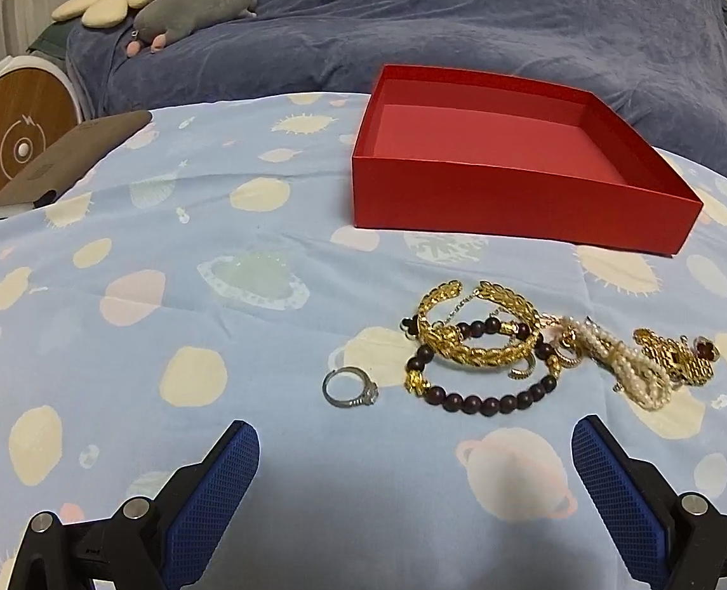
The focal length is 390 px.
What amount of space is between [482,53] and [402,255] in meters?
0.737

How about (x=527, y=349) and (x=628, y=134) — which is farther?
(x=628, y=134)

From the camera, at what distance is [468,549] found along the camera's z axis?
0.377ft

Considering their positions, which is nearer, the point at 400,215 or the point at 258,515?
the point at 258,515

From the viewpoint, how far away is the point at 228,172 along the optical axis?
0.976ft

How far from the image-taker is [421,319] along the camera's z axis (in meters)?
0.182

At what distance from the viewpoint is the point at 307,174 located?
292mm

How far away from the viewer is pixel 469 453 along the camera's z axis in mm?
142

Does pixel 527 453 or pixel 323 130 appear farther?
pixel 323 130

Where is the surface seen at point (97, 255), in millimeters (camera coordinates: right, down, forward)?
(-195, -31, 238)

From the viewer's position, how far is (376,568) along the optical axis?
11.3 cm

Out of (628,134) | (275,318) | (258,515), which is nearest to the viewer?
(258,515)

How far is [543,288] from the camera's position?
0.204 meters

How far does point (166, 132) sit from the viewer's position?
1.259 feet

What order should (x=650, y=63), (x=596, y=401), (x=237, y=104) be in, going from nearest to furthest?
(x=596, y=401) < (x=237, y=104) < (x=650, y=63)

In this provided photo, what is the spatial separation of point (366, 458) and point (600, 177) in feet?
1.035

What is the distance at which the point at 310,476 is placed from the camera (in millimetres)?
138

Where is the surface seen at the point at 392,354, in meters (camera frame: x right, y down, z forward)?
(0.013, 0.027, 0.178)

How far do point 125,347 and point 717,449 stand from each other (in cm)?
31.3

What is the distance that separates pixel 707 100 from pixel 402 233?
3.657ft

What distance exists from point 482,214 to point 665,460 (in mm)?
171

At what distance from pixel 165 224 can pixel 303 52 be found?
0.715 m

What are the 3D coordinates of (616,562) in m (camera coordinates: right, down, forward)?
(0.094, 0.103, 0.101)
